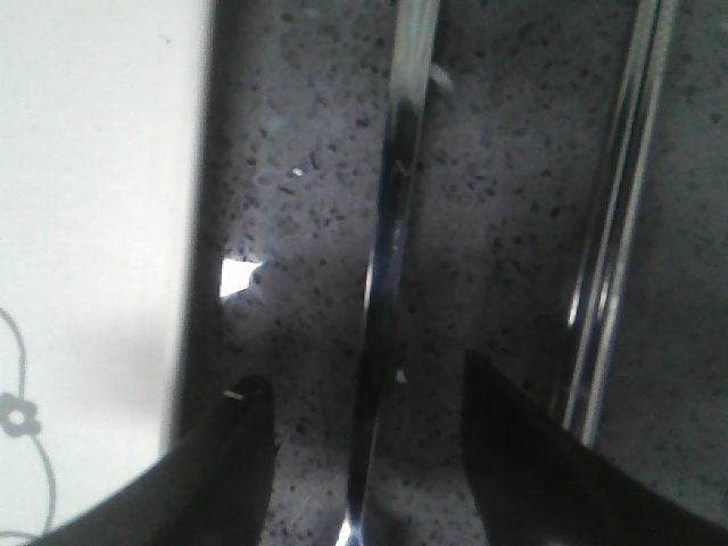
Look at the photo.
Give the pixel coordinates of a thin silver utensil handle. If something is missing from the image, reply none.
(387, 261)
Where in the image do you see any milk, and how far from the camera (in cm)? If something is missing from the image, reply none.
none
